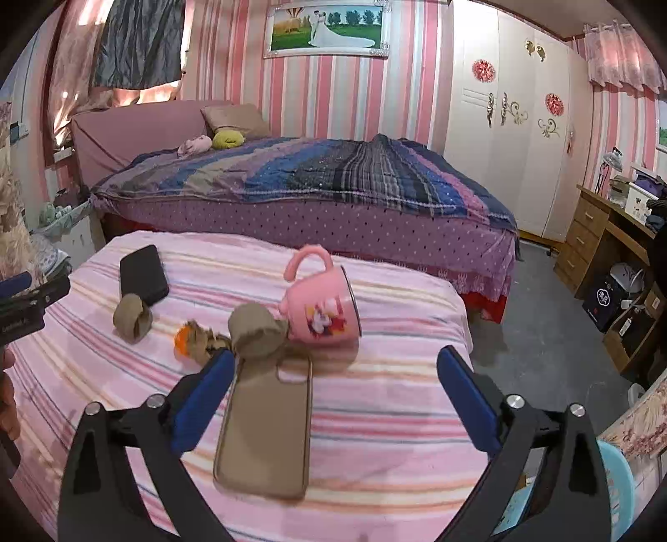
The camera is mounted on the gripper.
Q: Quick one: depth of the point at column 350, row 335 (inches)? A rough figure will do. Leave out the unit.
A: 10
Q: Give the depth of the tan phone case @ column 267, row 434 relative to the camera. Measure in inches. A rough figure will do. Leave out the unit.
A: 7
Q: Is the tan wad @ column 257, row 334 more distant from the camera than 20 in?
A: No.
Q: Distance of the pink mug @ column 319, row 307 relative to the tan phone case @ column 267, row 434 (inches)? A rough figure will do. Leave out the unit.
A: 5
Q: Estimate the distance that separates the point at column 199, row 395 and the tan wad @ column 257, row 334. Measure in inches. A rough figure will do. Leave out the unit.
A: 6
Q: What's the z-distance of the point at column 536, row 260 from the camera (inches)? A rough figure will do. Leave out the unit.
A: 64
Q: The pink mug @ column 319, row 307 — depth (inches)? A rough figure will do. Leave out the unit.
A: 9
